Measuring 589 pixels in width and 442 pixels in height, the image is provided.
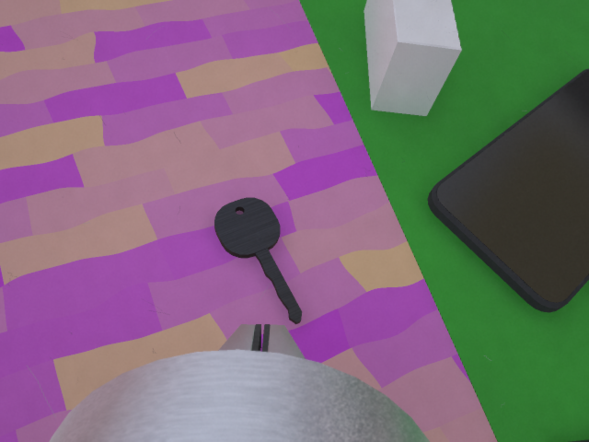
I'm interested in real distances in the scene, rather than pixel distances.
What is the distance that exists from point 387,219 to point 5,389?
16.4 centimetres

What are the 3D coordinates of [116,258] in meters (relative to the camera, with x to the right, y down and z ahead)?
(-0.072, 0.015, 0.203)

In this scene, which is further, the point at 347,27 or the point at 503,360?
the point at 347,27

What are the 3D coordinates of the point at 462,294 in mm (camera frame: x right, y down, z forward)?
(72, 31, 216)

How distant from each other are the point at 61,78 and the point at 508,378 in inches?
9.56

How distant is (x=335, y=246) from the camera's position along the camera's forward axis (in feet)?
0.720

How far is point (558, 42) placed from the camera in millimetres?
313

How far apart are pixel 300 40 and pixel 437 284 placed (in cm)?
15.6

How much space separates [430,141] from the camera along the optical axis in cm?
25.7

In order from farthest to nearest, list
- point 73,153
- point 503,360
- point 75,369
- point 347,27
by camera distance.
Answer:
point 347,27 > point 73,153 > point 503,360 > point 75,369

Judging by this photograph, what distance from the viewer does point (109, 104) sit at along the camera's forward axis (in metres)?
0.242

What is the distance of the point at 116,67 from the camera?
25.4 centimetres

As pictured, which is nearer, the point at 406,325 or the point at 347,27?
the point at 406,325

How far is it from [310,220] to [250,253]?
33 millimetres

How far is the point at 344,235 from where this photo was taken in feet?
0.732

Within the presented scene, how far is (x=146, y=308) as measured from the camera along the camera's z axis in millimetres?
194

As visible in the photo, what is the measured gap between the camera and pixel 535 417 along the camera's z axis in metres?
0.193
